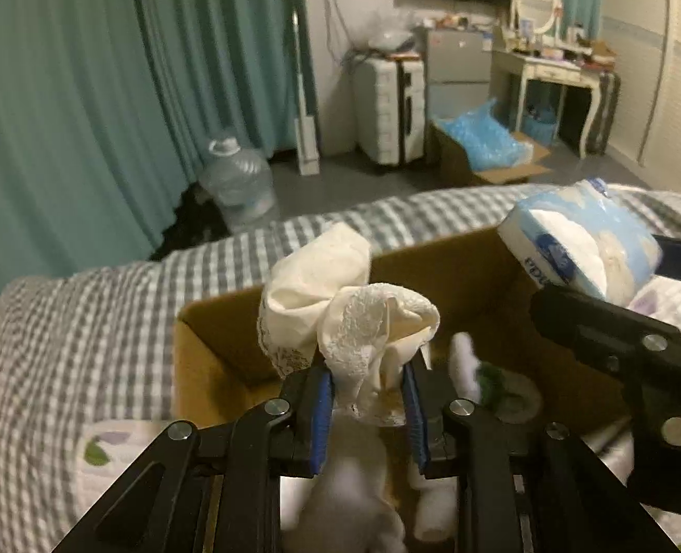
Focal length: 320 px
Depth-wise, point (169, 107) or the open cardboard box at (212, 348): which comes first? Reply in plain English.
Comparing point (169, 107) and the open cardboard box at (212, 348), the smaller distance from the camera belongs to the open cardboard box at (212, 348).
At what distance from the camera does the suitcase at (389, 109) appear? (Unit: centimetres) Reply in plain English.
From where the picture was taken, the suitcase at (389, 109) is about 141.1 centimetres away.
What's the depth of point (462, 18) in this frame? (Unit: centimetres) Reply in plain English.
The estimated depth of point (462, 18) from the camera is 122.0 centimetres.
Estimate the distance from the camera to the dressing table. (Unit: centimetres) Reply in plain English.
The dressing table has a depth from the camera of 126.4 centimetres.
